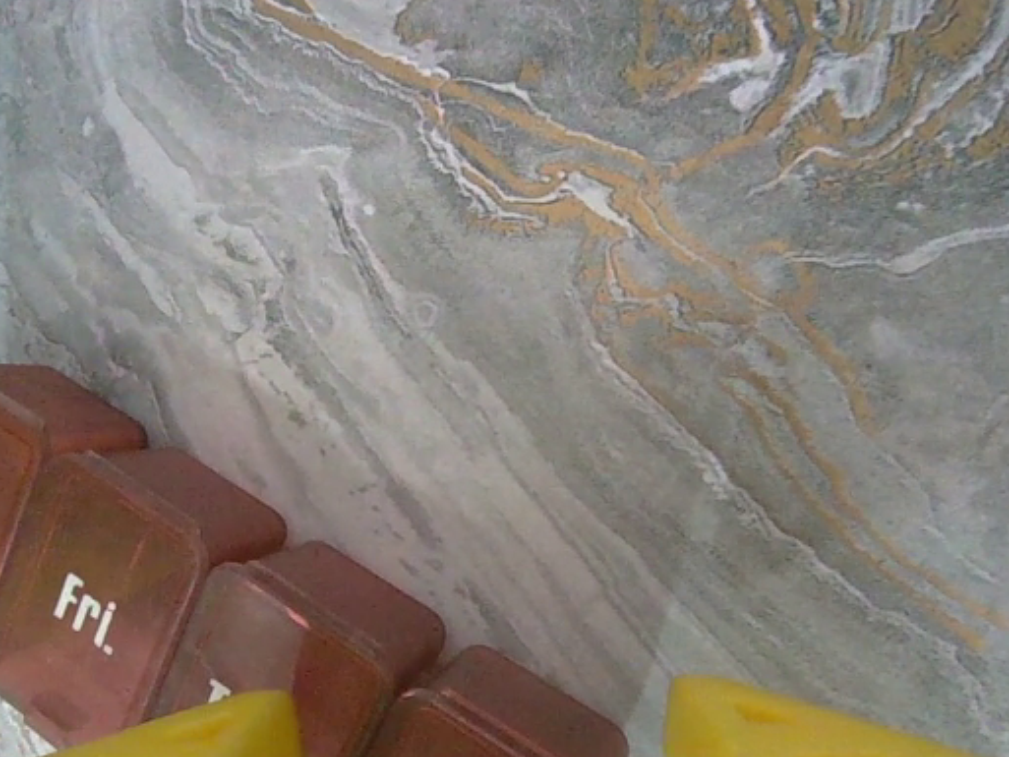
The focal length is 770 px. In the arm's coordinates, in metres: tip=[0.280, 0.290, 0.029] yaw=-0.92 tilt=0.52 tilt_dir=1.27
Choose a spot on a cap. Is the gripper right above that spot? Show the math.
Cap: pixel (122, 533)
Where the gripper would land: (481, 718)
Error right in the image ≈ -0.046 m
Error up in the image ≈ 0.022 m
Image right, in the arm's axes = (cos(yaw), sin(yaw)) = (cos(-0.92), sin(-0.92)) = (0.606, -0.796)
Image up, in the arm's axes = (-sin(yaw), cos(yaw)) = (0.796, 0.606)
Move = error right × image right + error up × image up = -0.046 × (0.606, -0.796) + 0.022 × (0.796, 0.606) = (-0.010, 0.050) m
Target = tip + move = (0.280, 0.290) + (-0.010, 0.050) = (0.270, 0.340) m
Length of the move = √((-0.010)² + 0.050²) = 0.051 m
Lined up (within 0.02 m)? 0.051 ≥ 0.02, so no
